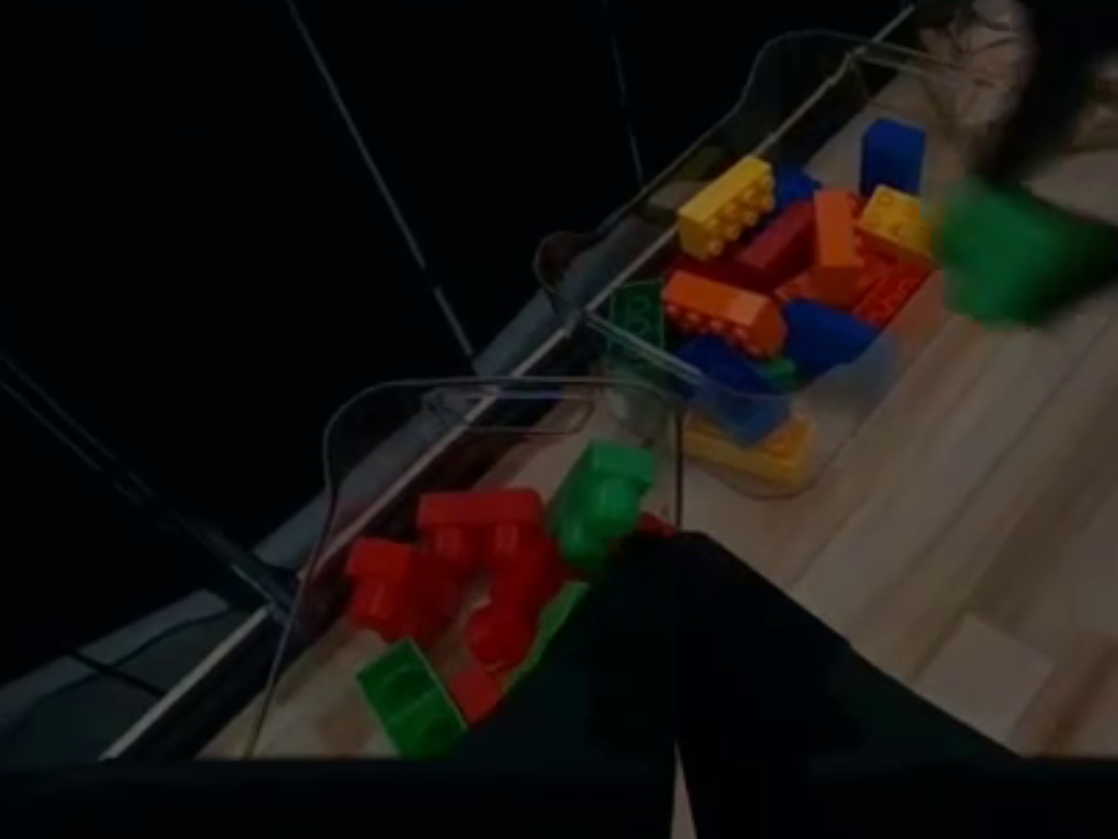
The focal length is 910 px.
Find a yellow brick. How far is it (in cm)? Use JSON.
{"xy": [731, 204], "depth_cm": 54.3}
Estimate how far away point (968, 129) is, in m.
0.61
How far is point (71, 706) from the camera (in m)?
1.51
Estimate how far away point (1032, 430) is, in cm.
48.1
